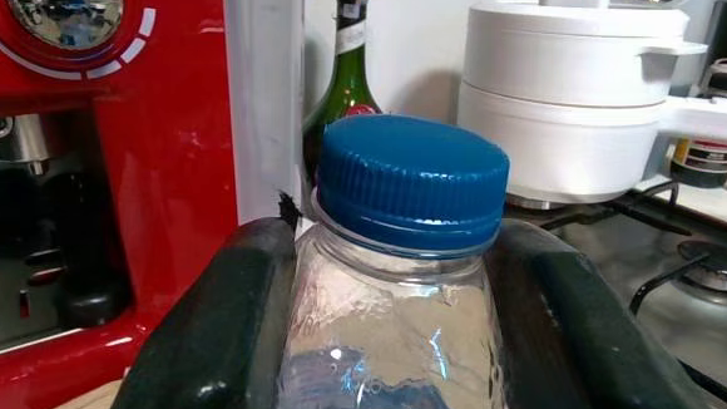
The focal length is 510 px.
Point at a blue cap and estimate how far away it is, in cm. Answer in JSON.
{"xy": [410, 183], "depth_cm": 7.0}
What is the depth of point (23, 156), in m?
0.267
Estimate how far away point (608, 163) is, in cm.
43.9
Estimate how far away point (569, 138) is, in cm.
42.7
